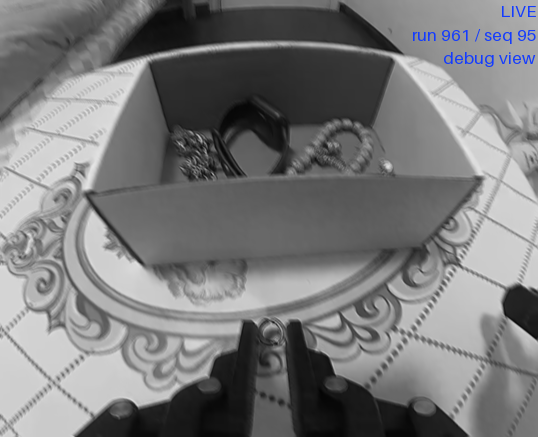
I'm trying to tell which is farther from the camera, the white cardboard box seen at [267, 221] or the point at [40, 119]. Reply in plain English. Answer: It would be the point at [40, 119].
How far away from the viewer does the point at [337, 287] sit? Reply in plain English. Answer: I'd say 15.1 centimetres.
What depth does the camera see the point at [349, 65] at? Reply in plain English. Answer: Somewhere near 17.7 centimetres.
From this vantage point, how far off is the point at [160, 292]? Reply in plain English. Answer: The point at [160, 292] sits about 14.7 centimetres away.
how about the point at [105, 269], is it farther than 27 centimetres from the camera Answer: Nope
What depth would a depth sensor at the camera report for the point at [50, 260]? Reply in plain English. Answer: That's 15.5 centimetres.
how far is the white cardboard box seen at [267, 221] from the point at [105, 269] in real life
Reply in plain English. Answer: The distance is about 10.6 centimetres.
